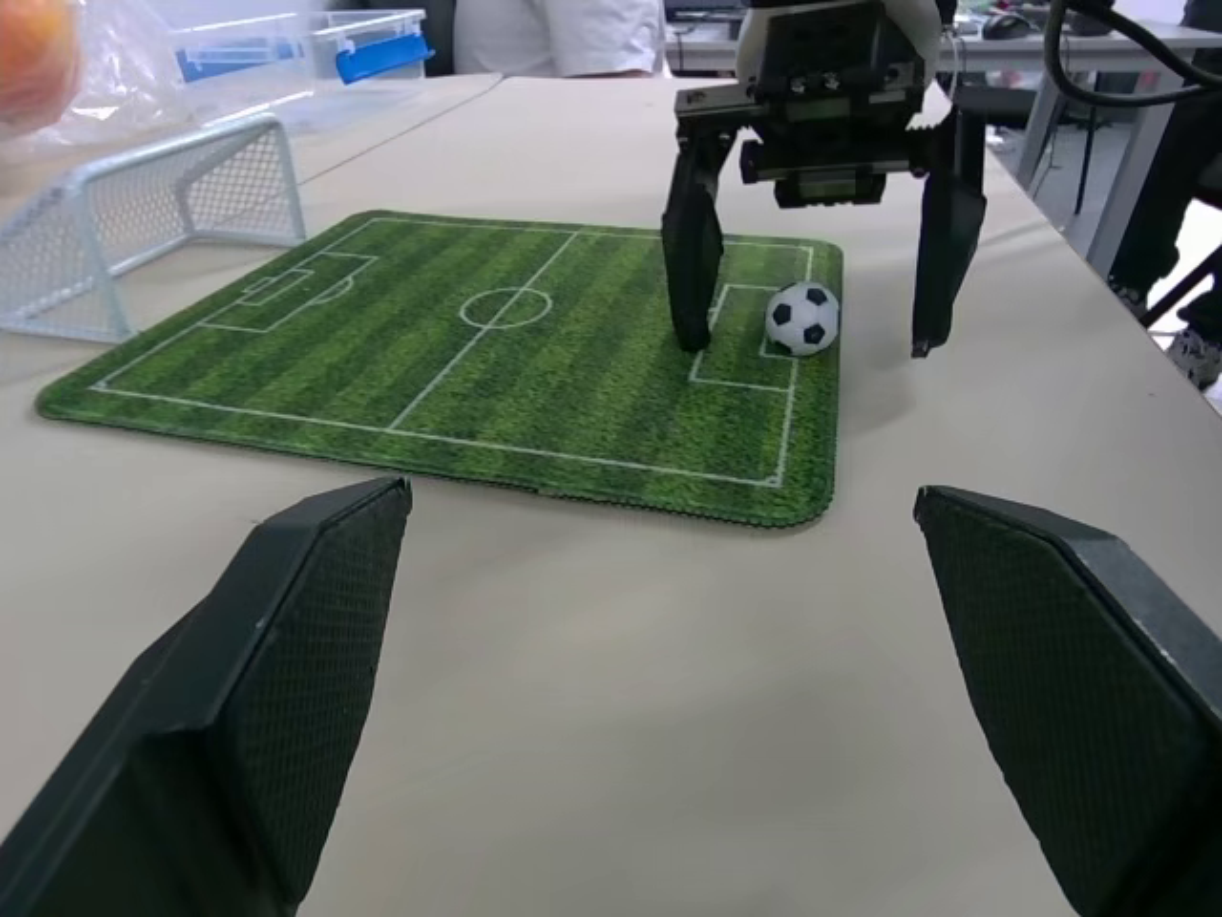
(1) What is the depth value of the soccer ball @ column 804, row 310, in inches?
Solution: 8.9 inches
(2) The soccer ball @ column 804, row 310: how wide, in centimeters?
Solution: 2.2 centimeters
